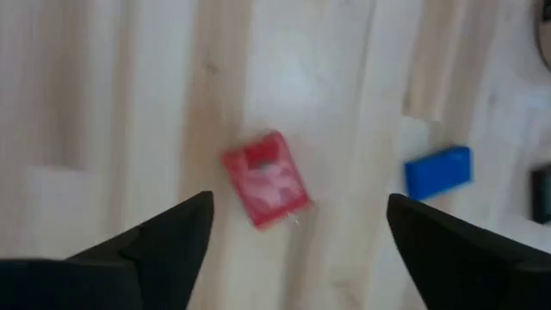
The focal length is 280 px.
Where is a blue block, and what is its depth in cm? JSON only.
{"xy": [437, 170], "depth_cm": 24.5}
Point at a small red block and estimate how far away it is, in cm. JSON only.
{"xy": [264, 179], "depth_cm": 19.0}
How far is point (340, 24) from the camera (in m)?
0.213
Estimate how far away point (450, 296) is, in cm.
7.4
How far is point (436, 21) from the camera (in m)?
0.236
